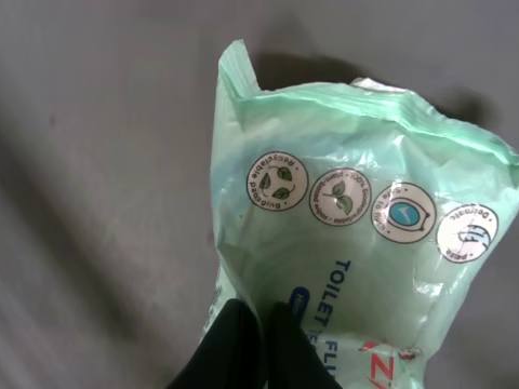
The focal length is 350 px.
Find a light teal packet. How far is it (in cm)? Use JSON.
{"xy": [370, 190], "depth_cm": 8.3}
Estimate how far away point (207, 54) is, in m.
0.10
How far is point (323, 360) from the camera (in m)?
0.09
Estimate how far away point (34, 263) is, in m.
0.12
